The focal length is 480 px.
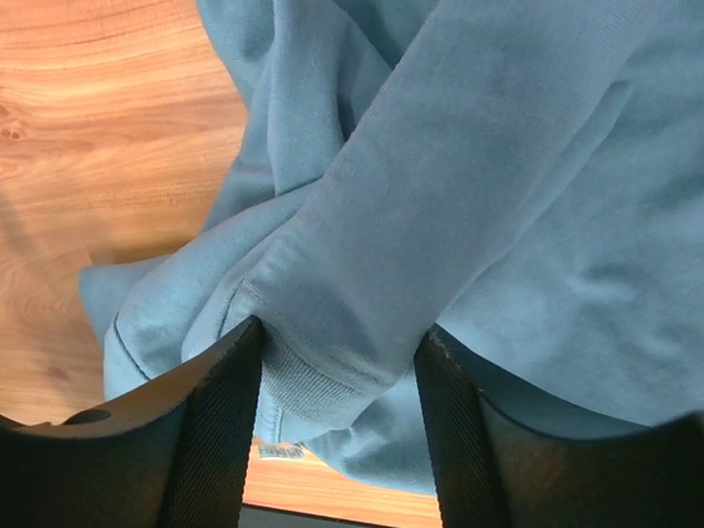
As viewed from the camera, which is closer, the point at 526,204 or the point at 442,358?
the point at 442,358

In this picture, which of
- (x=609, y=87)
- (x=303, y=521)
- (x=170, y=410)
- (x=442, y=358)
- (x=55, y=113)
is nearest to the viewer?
(x=170, y=410)

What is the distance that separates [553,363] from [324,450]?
9.6cm

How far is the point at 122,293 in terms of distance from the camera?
0.226 metres

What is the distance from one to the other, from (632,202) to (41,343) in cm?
33.0

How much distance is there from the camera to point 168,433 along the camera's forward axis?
0.072m

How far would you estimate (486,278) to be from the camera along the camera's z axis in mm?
173

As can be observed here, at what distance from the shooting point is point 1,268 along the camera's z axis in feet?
0.900

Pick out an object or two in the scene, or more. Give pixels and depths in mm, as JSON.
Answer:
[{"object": "shirt", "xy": [510, 196], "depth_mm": 135}]

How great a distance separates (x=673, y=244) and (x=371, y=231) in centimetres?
10.2

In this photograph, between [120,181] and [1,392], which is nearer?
[120,181]

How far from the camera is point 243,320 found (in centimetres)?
14.2

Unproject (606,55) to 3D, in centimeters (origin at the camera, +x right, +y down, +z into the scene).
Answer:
(6.6, -5.4, 12.5)

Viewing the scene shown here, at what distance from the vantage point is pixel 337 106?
0.486 feet

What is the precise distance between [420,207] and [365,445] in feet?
0.345

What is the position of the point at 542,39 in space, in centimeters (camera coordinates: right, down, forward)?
(4.8, -5.7, 12.2)

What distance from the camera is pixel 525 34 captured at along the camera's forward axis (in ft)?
0.401

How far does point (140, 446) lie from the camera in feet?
0.203
